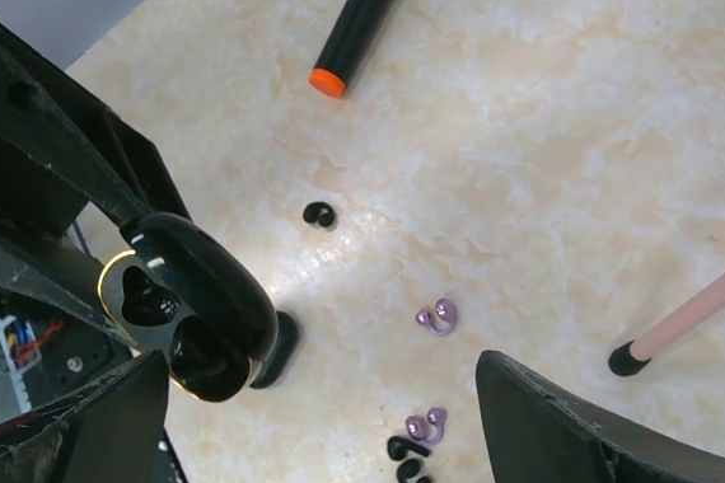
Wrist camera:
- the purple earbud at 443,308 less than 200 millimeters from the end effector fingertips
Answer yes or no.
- no
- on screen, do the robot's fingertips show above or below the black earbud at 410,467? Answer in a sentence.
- The robot's fingertips appear above the black earbud at 410,467 in the image.
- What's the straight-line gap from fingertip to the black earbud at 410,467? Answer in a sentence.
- The Euclidean distance from the gripper fingertips to the black earbud at 410,467 is 281 millimeters.
